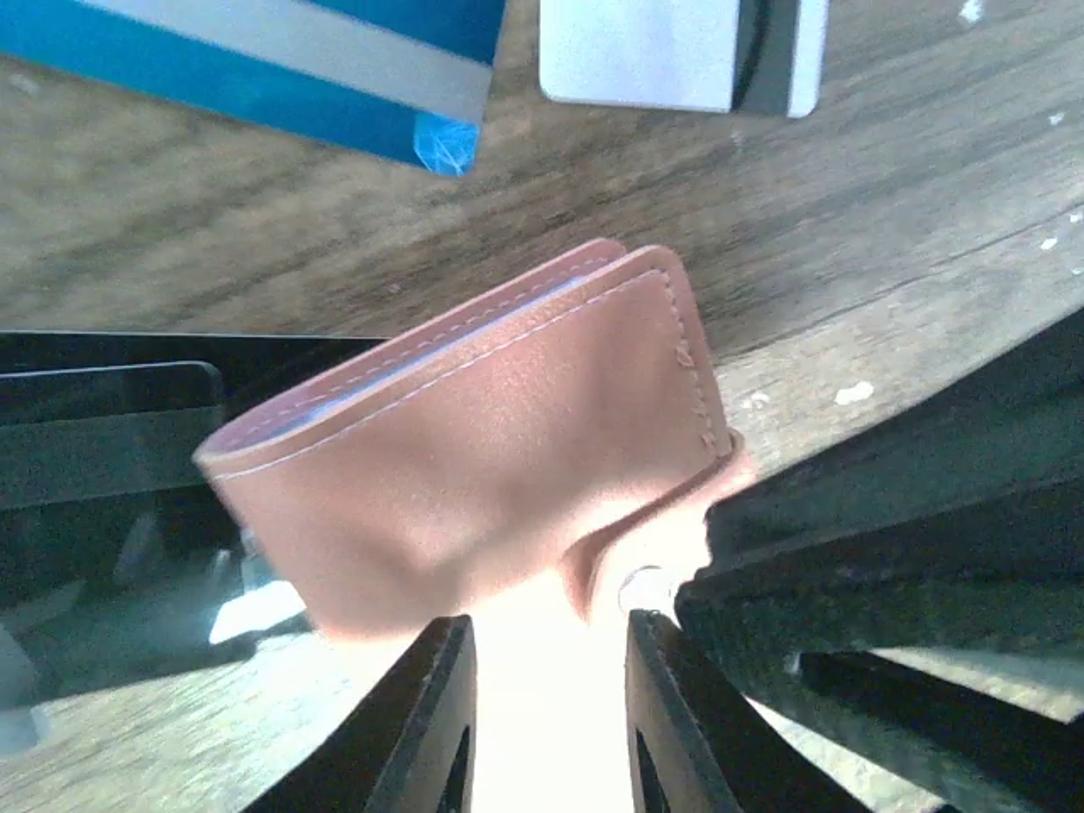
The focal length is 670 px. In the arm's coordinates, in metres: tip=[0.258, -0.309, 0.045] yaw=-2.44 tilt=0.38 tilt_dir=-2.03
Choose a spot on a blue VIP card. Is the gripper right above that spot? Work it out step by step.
Blue VIP card: pixel (385, 77)
Going straight down, the gripper lands at: (520, 598)
Gap right in the image ≈ -0.014 m
Gap up in the image ≈ 0.080 m
Image right, in the arm's axes = (cos(yaw), sin(yaw)) = (cos(-2.44), sin(-2.44)) = (-0.764, -0.645)
Image up, in the arm's axes = (-sin(yaw), cos(yaw)) = (0.645, -0.764)
Move = gap right * image right + gap up * image up = -0.014 * (-0.764, -0.645) + 0.080 * (0.645, -0.764) = (0.062, -0.052) m
New position = tip + move = (0.258, -0.309) + (0.062, -0.052) = (0.320, -0.361) m
Length of the move = sqrt(0.062^2 + (-0.052)^2) = 0.081 m
Lined up (within 0.02 m)? 0.081 >= 0.02, so no
